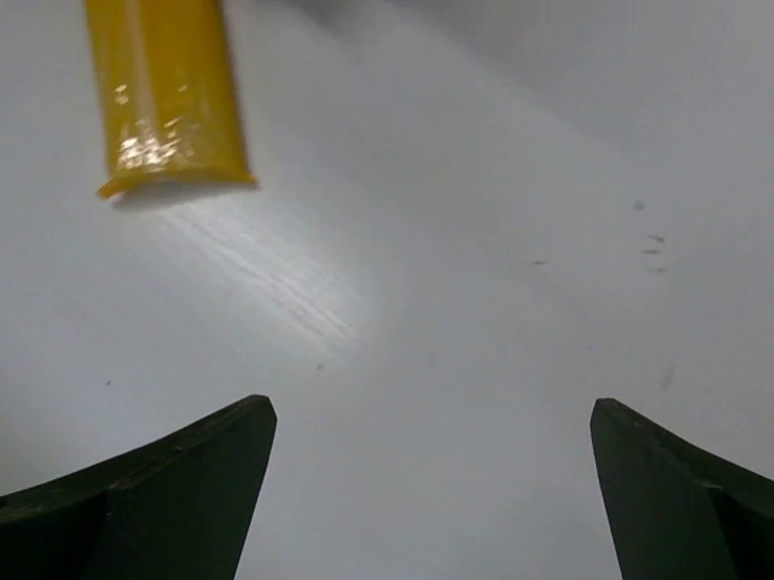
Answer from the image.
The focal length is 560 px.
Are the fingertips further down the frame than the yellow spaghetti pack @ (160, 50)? Yes
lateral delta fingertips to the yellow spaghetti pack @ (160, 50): Left by 190 millimeters
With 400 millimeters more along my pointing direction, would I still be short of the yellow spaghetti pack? No
